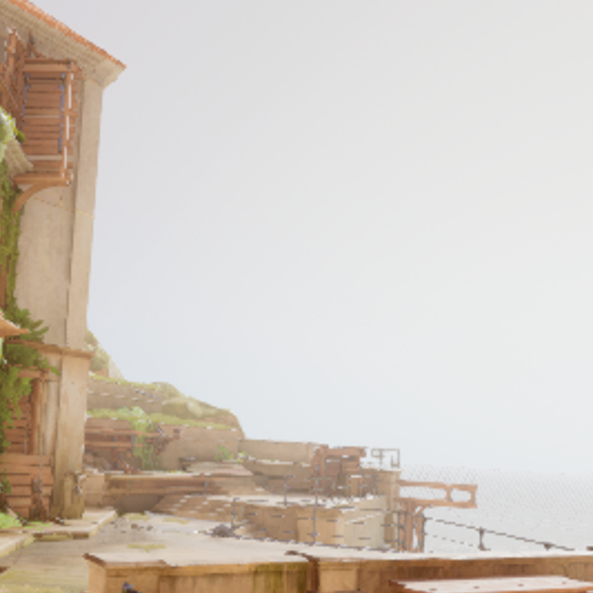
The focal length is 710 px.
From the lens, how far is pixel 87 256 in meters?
19.4

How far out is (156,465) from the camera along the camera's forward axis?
27407mm

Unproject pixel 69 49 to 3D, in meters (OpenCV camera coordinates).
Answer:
(-6.34, -6.69, 19.40)

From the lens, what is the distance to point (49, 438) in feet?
57.5

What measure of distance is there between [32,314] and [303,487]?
56.2 ft

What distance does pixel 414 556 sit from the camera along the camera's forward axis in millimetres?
8268

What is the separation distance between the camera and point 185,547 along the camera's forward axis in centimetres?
1532

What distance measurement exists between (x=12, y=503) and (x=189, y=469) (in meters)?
12.3

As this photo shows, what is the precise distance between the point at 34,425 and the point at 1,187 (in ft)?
19.7

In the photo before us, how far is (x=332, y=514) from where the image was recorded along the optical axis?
21.4m

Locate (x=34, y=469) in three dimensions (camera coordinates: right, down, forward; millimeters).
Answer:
(-6752, 4457, 16940)

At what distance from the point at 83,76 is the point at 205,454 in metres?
16.6

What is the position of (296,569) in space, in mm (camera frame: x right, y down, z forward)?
(-42, 2855, 7264)

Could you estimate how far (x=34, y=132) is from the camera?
1797 centimetres

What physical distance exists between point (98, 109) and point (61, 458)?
1000 cm

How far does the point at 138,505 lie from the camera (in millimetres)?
22732

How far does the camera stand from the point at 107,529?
17091 millimetres
